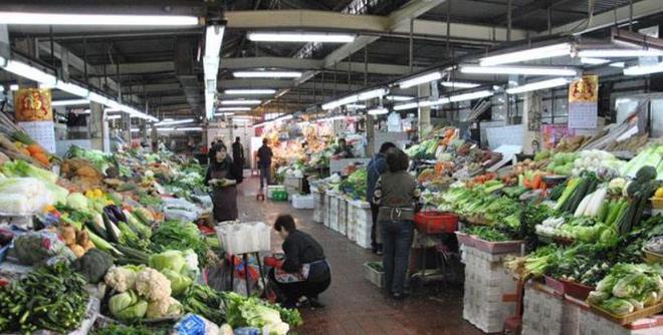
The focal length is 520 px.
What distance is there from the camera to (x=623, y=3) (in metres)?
8.84

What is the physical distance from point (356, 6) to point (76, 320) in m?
9.02

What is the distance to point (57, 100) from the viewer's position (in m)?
14.2

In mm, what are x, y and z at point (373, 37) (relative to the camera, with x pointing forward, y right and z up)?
(10375, 830, 2591)

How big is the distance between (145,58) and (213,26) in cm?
1105

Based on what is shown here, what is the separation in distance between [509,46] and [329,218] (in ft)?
21.9

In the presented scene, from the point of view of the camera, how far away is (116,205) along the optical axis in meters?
4.93

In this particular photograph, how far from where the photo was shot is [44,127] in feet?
25.2

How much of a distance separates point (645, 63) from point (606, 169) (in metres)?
3.74

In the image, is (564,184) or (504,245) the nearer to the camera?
(504,245)

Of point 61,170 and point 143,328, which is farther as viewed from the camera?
point 61,170

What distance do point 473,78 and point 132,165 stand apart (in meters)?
12.2

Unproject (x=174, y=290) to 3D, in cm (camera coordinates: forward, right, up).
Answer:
(320, -96, -76)

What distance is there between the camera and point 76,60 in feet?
42.2

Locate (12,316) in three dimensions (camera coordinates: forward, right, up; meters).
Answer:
(2.02, -1.24, -0.58)

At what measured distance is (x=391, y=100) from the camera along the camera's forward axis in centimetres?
1939

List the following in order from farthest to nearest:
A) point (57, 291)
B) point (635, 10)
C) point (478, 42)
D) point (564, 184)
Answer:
point (478, 42)
point (635, 10)
point (564, 184)
point (57, 291)

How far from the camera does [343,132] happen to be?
2106 cm

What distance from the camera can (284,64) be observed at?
42.7 ft

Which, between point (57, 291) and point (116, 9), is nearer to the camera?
point (57, 291)

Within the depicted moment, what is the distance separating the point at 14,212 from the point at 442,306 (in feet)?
15.0

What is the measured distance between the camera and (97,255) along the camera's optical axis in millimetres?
2871

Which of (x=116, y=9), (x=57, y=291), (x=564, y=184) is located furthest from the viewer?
(x=564, y=184)
